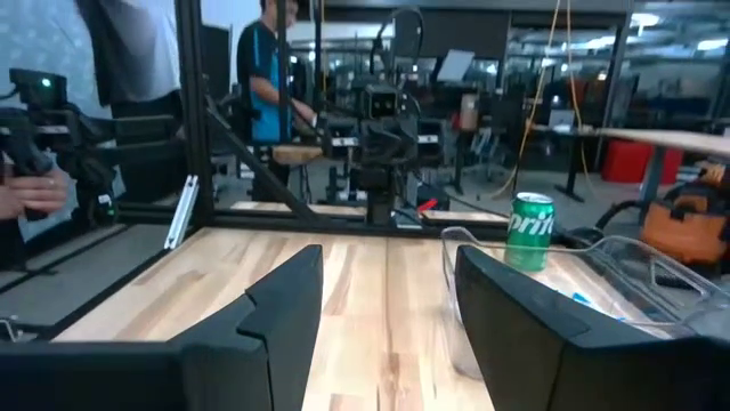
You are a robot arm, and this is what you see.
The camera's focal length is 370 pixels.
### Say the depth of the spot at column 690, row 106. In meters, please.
4.120 meters.

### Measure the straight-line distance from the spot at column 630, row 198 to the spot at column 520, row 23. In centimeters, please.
219.6 centimeters.

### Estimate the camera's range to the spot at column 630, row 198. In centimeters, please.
394.9 centimeters.

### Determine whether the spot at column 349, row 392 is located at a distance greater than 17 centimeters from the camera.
Yes.

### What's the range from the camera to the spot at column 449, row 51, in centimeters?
365.6 centimeters.

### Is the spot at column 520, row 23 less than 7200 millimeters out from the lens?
Yes.

